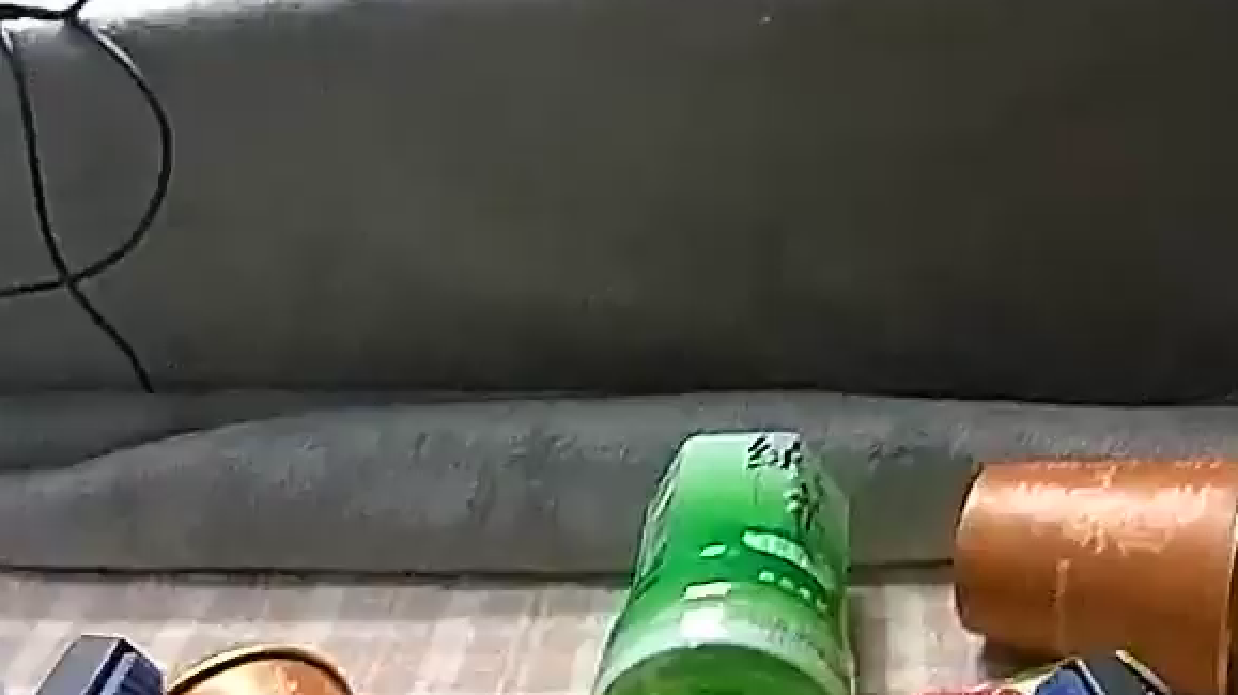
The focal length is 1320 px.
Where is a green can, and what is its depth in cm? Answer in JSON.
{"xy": [738, 610], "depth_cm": 30.3}
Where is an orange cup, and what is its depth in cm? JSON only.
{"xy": [1153, 563], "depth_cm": 31.4}
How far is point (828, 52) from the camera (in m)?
0.402
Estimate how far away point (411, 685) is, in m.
0.389
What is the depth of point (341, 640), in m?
0.412
